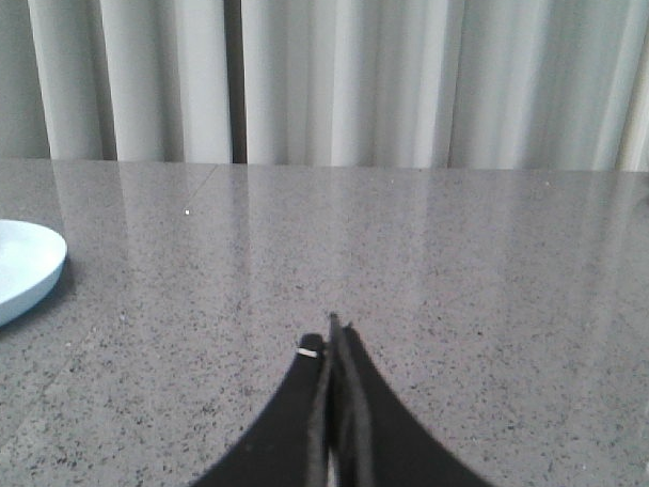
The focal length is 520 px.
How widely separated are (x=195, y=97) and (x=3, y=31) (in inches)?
9.74

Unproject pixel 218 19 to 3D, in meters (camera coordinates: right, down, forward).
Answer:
(-0.131, -0.277, 0.646)

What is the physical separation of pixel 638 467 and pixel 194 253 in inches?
12.64

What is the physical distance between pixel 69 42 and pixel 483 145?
0.56 m

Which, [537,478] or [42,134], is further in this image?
[42,134]

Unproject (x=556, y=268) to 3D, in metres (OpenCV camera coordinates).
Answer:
(0.182, 0.020, 0.417)

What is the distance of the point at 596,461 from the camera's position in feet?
0.76

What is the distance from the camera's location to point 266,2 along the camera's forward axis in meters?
0.63

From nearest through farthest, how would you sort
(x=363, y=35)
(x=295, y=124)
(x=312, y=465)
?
(x=312, y=465)
(x=363, y=35)
(x=295, y=124)

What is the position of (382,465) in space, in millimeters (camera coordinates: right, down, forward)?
(7, 28, 68)

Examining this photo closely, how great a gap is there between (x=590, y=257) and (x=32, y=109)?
0.69 metres

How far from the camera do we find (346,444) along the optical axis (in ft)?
0.25

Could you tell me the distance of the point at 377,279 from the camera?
0.39m

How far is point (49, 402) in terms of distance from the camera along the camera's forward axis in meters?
0.26

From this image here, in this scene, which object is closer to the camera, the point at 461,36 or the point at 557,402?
the point at 557,402

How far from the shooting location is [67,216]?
501 mm

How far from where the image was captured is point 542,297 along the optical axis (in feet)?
1.22

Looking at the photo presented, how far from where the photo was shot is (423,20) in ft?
2.12

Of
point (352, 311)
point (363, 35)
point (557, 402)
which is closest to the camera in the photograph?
point (557, 402)

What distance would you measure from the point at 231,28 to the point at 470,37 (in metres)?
0.30

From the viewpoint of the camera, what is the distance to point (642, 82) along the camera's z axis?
0.68m

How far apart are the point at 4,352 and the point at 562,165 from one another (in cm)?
69.2
